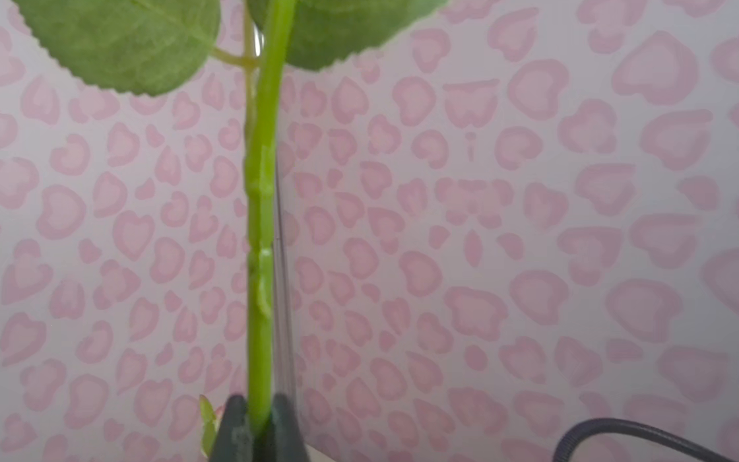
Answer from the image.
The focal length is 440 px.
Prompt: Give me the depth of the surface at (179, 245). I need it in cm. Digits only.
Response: 72.0

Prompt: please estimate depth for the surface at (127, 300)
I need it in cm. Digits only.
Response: 64.6

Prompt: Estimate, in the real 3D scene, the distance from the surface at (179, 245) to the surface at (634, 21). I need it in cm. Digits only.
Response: 68.8

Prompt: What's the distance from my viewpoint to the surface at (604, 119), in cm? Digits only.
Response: 62.0

